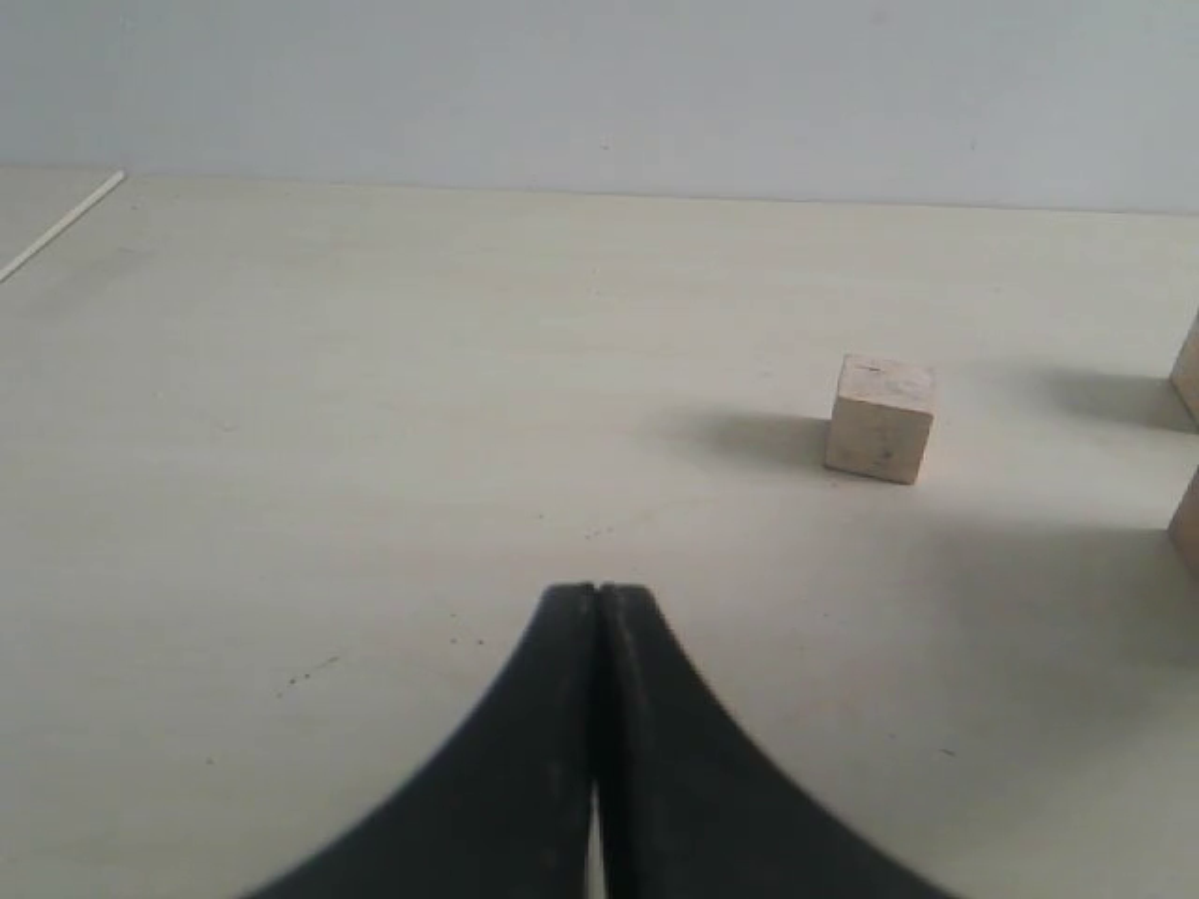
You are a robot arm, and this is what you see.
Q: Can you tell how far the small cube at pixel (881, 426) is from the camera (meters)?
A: 0.397
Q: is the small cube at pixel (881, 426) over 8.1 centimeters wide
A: nope
